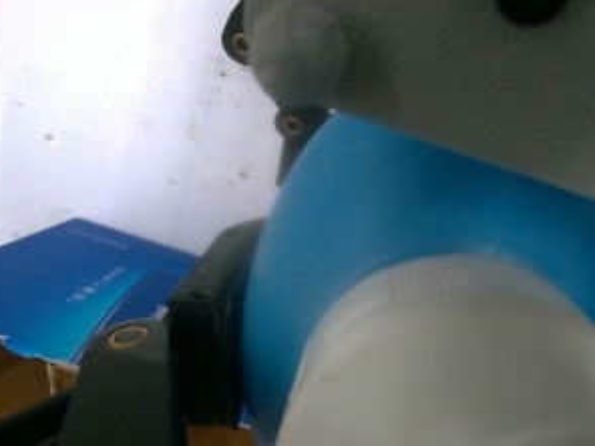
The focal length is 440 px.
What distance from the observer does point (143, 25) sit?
33.1 centimetres

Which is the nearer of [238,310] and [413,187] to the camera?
[413,187]

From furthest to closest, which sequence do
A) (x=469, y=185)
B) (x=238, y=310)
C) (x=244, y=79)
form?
1. (x=244, y=79)
2. (x=238, y=310)
3. (x=469, y=185)

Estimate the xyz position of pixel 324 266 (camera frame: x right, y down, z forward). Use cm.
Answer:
(0.5, 0.8, 7.9)

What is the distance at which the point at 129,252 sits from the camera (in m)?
0.351

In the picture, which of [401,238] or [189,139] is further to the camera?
[189,139]

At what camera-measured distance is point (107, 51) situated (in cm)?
34.1

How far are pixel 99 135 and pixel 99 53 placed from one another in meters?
0.061

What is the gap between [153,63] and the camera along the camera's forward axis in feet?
1.109

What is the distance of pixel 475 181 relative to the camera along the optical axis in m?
0.070

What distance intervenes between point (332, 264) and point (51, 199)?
369 millimetres

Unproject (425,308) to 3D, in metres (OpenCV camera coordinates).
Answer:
(0.018, 0.012, 0.058)

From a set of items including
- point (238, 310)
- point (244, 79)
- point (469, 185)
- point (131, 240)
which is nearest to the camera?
point (469, 185)

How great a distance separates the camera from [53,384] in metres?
0.230

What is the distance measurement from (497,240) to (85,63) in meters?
0.358

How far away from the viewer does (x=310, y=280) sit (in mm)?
81

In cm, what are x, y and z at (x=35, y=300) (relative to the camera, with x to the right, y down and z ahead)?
(-14.7, 4.4, 26.4)

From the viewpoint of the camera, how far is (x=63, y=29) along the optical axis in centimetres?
34.1

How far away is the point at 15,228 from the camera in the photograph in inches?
15.54

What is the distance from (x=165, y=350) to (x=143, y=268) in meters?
0.268

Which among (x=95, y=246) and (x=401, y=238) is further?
(x=95, y=246)

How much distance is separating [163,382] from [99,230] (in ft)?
1.086
